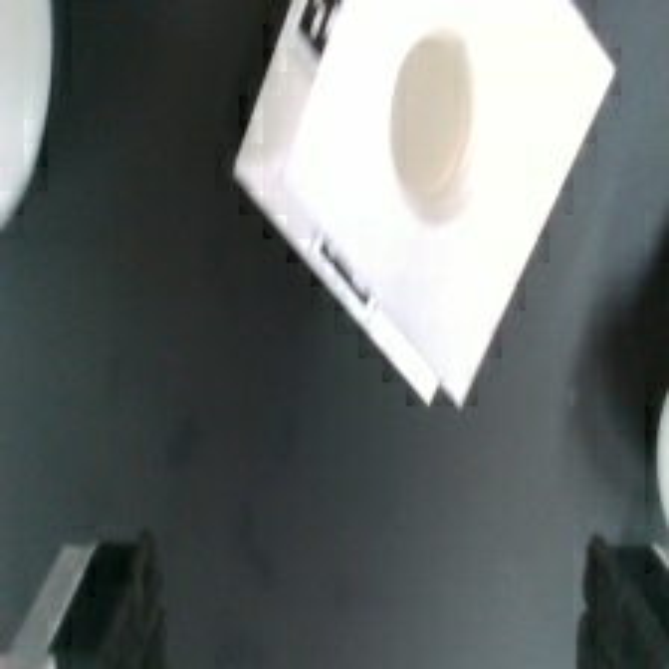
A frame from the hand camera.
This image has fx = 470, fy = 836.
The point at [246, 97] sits 17 centimeters from the camera.
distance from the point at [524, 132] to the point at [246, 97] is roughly 10 centimeters
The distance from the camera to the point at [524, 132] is 11 centimeters.
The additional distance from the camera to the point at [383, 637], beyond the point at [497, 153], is 9 centimeters.
